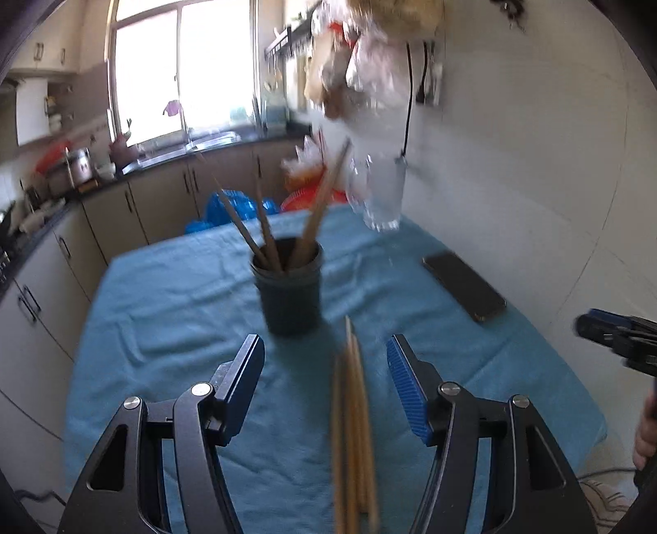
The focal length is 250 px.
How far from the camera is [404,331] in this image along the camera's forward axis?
1.037 feet

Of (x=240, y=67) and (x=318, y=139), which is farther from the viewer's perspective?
(x=240, y=67)

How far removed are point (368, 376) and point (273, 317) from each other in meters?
0.13

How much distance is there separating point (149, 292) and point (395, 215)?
512mm

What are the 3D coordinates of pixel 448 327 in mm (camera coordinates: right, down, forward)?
(170, 75, 318)

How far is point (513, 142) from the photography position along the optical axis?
354 mm

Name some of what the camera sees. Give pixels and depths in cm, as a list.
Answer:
- phone [464, 285]: 37.6 cm
- dark cup [287, 287]: 25.5 cm
- tabletop [164, 321]: 31.6 cm

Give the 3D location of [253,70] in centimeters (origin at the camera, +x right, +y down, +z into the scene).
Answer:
(-53.0, -148.2, 134.0)

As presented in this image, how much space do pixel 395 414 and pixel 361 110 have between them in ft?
3.11

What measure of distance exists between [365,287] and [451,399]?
0.32 m

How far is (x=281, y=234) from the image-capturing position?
0.51m

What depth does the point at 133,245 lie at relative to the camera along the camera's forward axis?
3.943 ft

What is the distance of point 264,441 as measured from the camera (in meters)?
0.20

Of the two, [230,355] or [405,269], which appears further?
[405,269]

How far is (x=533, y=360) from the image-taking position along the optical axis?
0.26 meters

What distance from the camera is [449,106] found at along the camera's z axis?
0.46 meters

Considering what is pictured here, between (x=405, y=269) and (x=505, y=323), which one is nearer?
(x=505, y=323)

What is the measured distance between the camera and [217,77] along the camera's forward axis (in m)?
1.30
